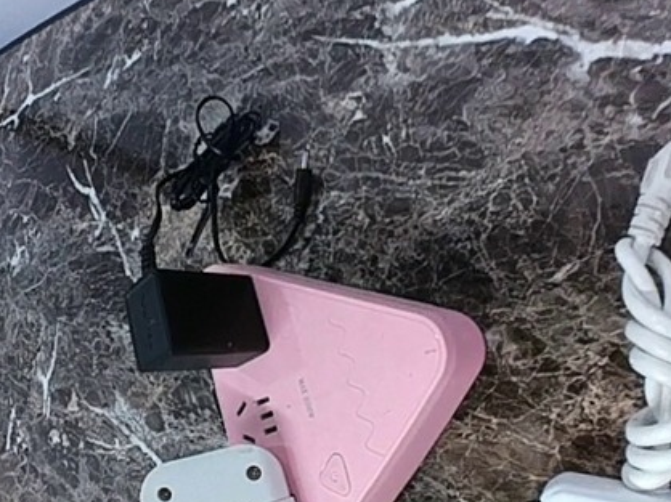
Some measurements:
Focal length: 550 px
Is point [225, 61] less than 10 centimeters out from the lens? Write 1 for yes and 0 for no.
0
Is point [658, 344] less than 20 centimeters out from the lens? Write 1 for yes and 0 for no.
1
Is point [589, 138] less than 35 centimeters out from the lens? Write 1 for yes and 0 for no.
1
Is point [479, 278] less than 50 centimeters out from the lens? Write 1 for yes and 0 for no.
1
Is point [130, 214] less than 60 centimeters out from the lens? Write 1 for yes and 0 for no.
1
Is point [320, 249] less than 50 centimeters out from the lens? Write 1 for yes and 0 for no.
1
